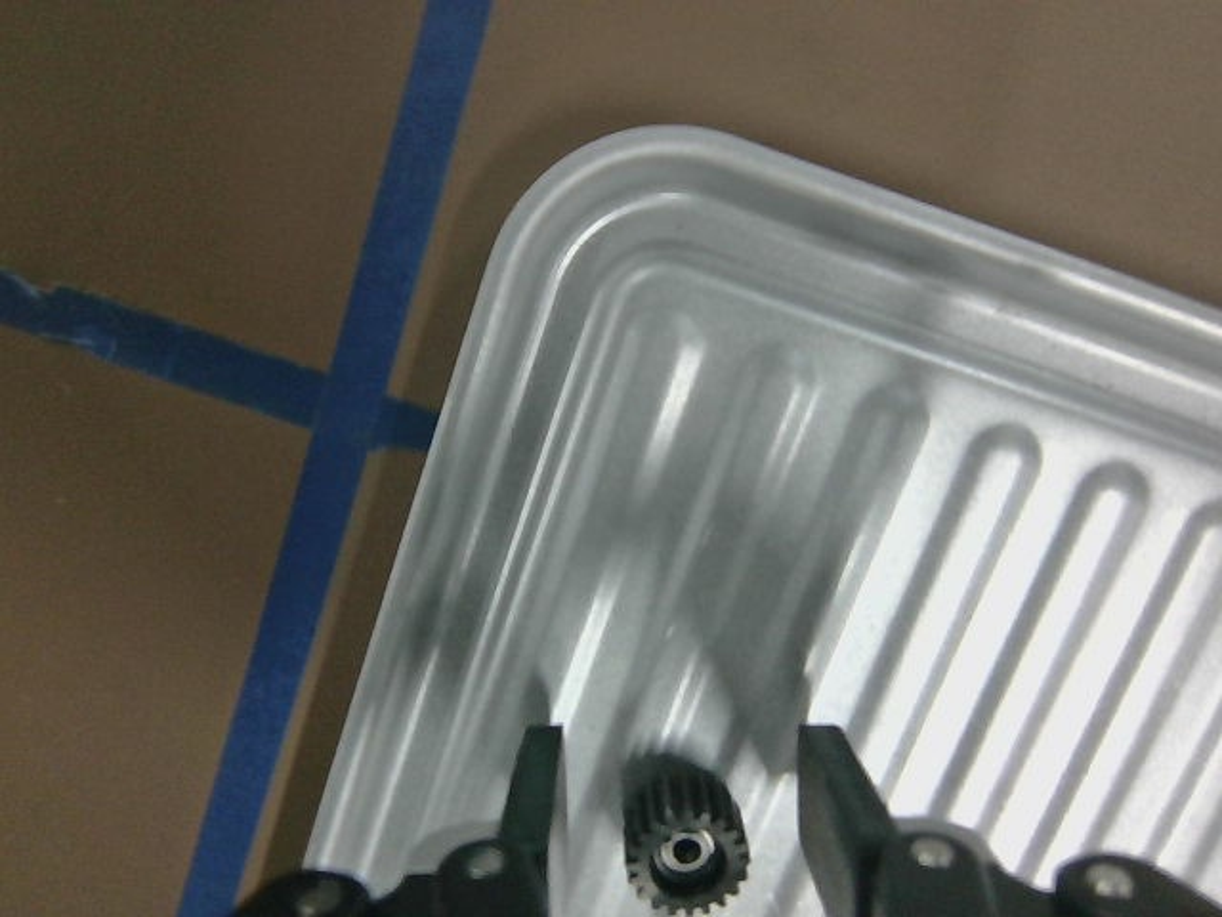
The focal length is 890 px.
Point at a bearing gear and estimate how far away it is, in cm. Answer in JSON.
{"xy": [684, 839], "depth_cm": 15.7}
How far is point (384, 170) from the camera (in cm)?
14.2
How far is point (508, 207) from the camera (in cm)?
14.4
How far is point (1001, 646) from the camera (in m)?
0.155
